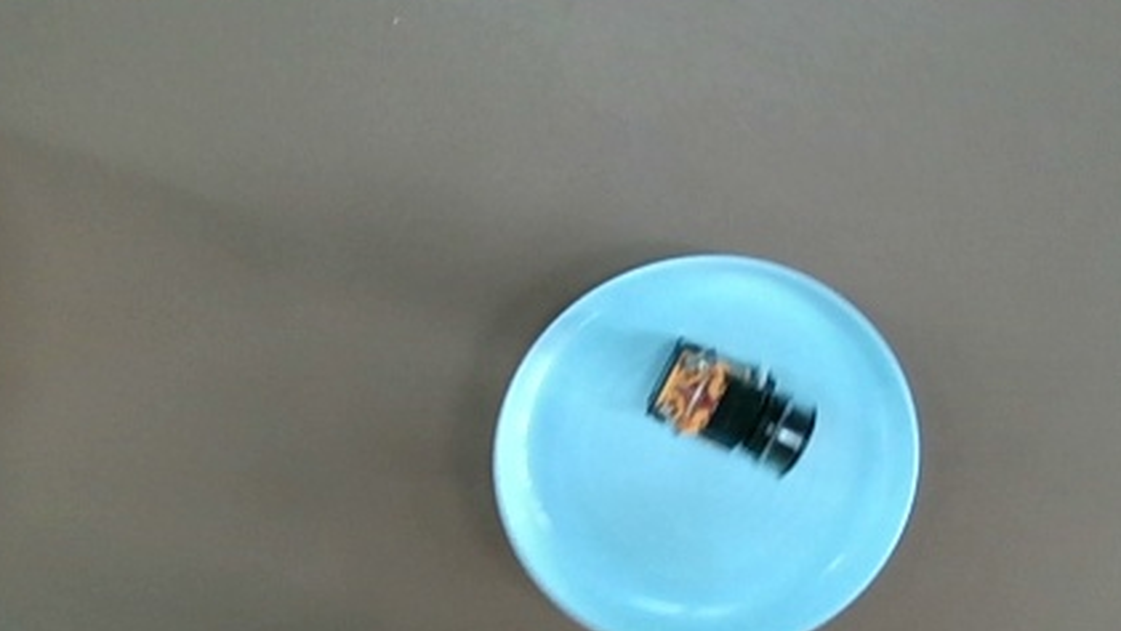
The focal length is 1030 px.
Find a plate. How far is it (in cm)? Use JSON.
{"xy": [682, 549], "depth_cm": 47.2}
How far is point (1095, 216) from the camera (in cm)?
44.6
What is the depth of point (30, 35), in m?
0.42
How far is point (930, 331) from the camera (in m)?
0.46
